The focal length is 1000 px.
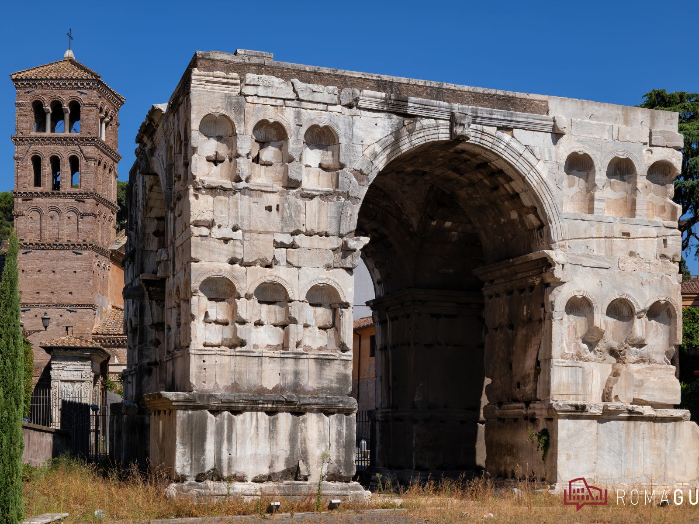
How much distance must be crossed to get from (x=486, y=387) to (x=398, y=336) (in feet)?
9.93

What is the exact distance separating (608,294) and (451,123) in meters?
3.56

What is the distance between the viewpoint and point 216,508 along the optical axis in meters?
12.7

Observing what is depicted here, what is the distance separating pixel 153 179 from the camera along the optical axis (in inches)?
702

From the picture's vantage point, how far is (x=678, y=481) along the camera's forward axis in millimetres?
15146

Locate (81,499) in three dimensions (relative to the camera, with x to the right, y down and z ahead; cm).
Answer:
(-355, 315, 1335)

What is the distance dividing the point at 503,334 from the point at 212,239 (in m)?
5.35

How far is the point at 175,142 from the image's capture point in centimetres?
1497

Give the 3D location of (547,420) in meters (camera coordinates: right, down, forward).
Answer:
(2.95, 2.36, 14.95)

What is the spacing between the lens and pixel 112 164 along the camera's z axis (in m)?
54.6

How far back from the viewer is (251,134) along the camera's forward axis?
14.0m

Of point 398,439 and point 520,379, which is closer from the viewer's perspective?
point 520,379

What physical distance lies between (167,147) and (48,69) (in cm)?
3925

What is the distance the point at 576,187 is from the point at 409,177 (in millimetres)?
3457

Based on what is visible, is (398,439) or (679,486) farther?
(398,439)

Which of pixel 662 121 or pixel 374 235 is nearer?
pixel 662 121

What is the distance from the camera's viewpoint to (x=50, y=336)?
1982 inches

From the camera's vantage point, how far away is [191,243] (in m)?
13.7

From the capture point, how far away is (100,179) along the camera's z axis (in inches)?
2076

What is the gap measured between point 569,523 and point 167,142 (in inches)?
323

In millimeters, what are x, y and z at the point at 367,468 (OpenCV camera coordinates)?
(365, 4148, 20185)
